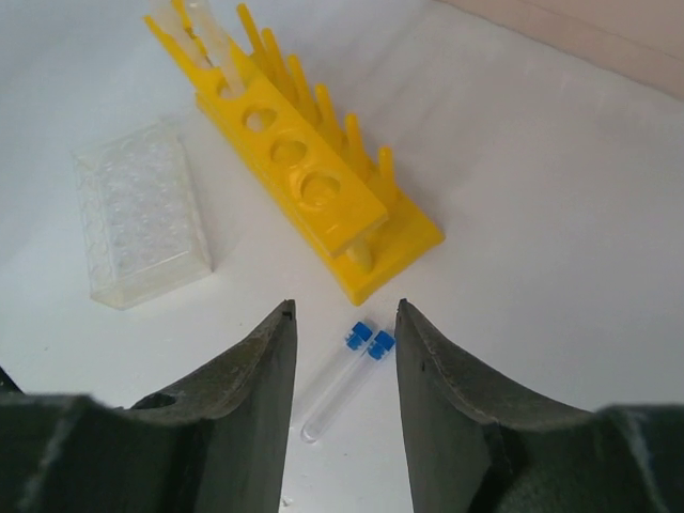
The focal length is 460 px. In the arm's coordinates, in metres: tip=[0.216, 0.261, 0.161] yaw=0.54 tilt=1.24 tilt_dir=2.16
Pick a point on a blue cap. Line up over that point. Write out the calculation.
Blue cap: at (383, 342)
Spot straight below the gripper: (388, 366)
Gap right in the image ≈ -0.003 m
Gap up in the image ≈ 0.015 m
Image right, in the arm's axes = (cos(yaw), sin(yaw)) = (cos(0.54), sin(0.54)) = (0.858, 0.514)
Image up, in the arm's axes = (-sin(yaw), cos(yaw)) = (-0.514, 0.858)
Move = gap right × image right + gap up × image up = -0.003 × (0.858, 0.514) + 0.015 × (-0.514, 0.858) = (-0.010, 0.011) m
Goal = tip + move = (0.216, 0.261) + (-0.010, 0.011) = (0.206, 0.272) m
Length of the move = √((-0.010)² + 0.011²) = 0.015 m
Lined up before the move (within 0.02 m)? 0.015 < 0.02, so yes
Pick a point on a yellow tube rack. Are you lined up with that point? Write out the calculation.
Yellow tube rack: at (364, 227)
Spot straight below the gripper: (388, 366)
Gap right in the image ≈ -0.003 m
Gap up in the image ≈ 0.059 m
Image right, in the arm's axes = (cos(yaw), sin(yaw)) = (cos(0.54), sin(0.54)) = (0.858, 0.514)
Image up, in the arm's axes = (-sin(yaw), cos(yaw)) = (-0.514, 0.858)
Move = gap right × image right + gap up × image up = -0.003 × (0.858, 0.514) + 0.059 × (-0.514, 0.858) = (-0.033, 0.049) m
Goal = tip + move = (0.216, 0.261) + (-0.033, 0.049) = (0.183, 0.310) m
Length of the move = √((-0.033)² + 0.049²) = 0.059 m
Lined up (within 0.02 m)? 0.059 ≥ 0.02, so no
